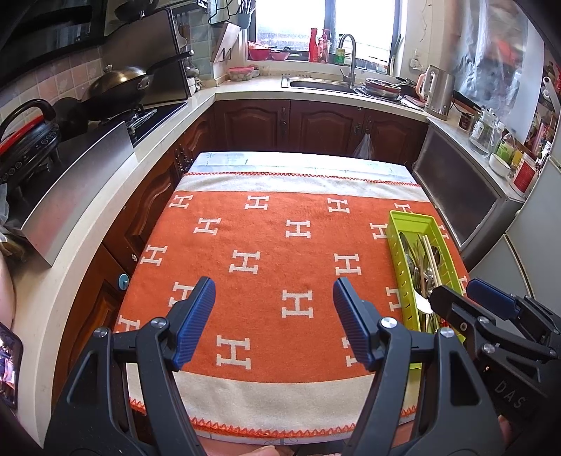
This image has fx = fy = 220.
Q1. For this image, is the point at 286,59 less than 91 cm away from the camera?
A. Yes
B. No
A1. B. No

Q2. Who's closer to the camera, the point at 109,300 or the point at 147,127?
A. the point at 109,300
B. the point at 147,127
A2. A. the point at 109,300

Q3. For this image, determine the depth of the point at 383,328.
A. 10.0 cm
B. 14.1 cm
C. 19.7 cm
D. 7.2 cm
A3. D. 7.2 cm

